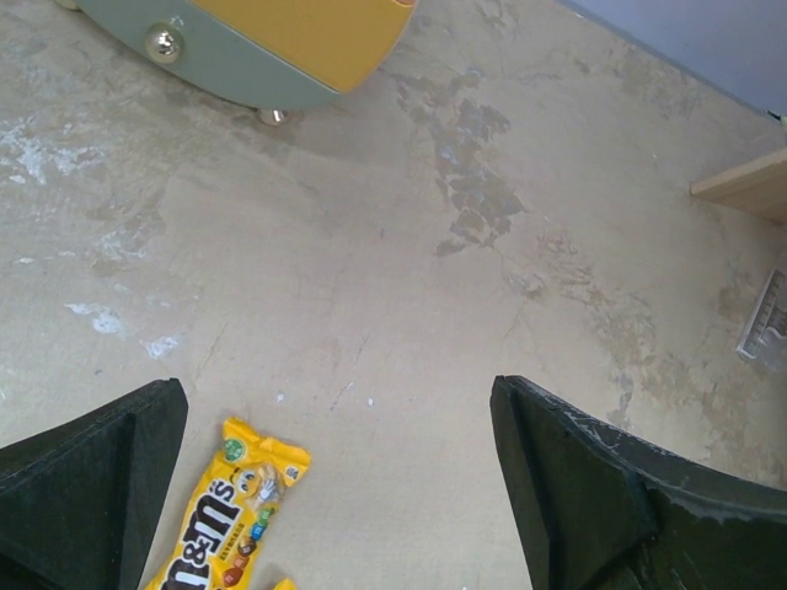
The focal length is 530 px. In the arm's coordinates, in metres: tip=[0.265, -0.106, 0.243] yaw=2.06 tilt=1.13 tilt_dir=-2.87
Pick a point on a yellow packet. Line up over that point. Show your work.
Yellow packet: at (260, 466)
Where the gripper would land: (206, 415)
Gap right in the picture: about 0.033 m
Gap up in the picture: about -0.032 m
Picture right, in the arm's axes = (cos(yaw), sin(yaw)) = (cos(2.06), sin(2.06)) = (-0.470, 0.883)
Picture up, in the arm's axes = (-sin(yaw), cos(yaw)) = (-0.883, -0.470)
Move = gap right * picture right + gap up * picture up = 0.033 * (-0.470, 0.883) + (-0.032) * (-0.883, -0.470) = (0.013, 0.044) m
New position = tip + move = (0.265, -0.106) + (0.013, 0.044) = (0.278, -0.062) m
Distance to move = sqrt(0.013^2 + 0.044^2) = 0.046 m
Lined up already (within 0.02 m)? 0.046 >= 0.02, so no
